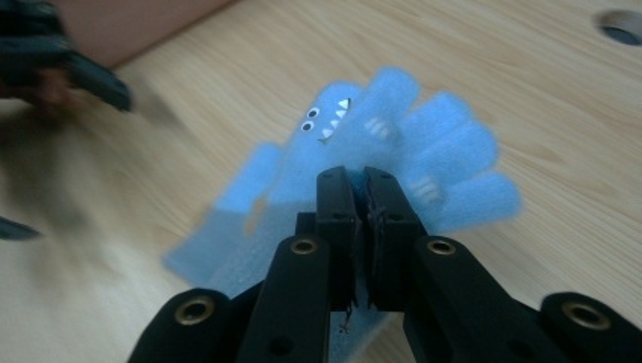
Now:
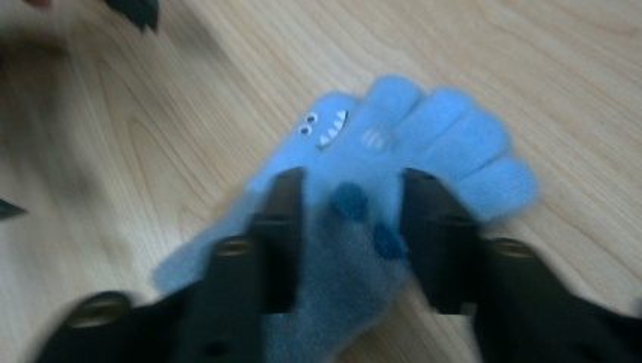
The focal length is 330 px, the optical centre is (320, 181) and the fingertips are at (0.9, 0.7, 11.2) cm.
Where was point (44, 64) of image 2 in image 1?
[45, 139]
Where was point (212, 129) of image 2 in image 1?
[178, 175]
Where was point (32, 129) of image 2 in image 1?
[38, 184]
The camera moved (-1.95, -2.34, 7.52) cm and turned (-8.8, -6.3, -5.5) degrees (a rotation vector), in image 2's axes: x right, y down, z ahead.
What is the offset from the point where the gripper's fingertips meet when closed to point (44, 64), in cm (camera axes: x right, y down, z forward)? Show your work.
Match in image 1: (45, 139)
Lens distortion: small
Corrected for the turn = (45, 139) rotated by (8.8, 6.3, 5.5) degrees = (100, 68)
Shift in x = 100 − 44 = 56 px
Pixels from centre = 100 − 320 = -220 px
Depth = (focal length × move right − pixels from centre × move ahead) ÷ shift = (330 × (-1.95) − (-220) × 7.52) ÷ 56 = (-643.5 − (-1654.4)) ÷ 56 = 1010.9 ÷ 56 = 18.1 cm
Right of the camera = (x − centre x) × depth ÷ focal length = (44 − 320) × 18.1 ÷ 330 = -15.1 cm
Down from the camera = (y − centre y) × depth ÷ focal length = (64 − 181) × 18.1 ÷ 330 = -6.4 cm
Offset = (right, down, depth) − fingertips = (-15.1, -6.4, 18.1) − (0.9, 0.7, 11.2) = (-16.0, -7.1, 6.9) cm
Between the fingers? no
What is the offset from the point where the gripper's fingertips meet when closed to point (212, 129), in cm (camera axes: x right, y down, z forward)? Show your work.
Match in image 1: (178, 175)
Lens distortion: small
Corrected for the turn = (178, 175) rotated by (8.8, 6.3, 5.5) degrees = (221, 113)
Shift in y = 113 − 129 = -16 px
Pixels from centre = 113 − 181 = -68 px
Depth = (focal length × move down − pixels from centre × move ahead) ÷ shift = (330 × (-2.34) − (-68) × 7.52) ÷ (-16) = (-772.2 − (-511.36)) ÷ (-16) = -260.84 ÷ (-16) = 16.3 cm
Right of the camera = (x − centre x) × depth ÷ focal length = (212 − 320) × 16.3 ÷ 330 = -5.3 cm
Down from the camera = (y − centre y) × depth ÷ focal length = (129 − 181) × 16.3 ÷ 330 = -2.6 cm
Offset = (right, down, depth) − fingertips = (-5.3, -2.6, 16.3) − (0.9, 0.7, 11.2) = (-6.2, -3.3, 5.1) cm
Between the fingers? no
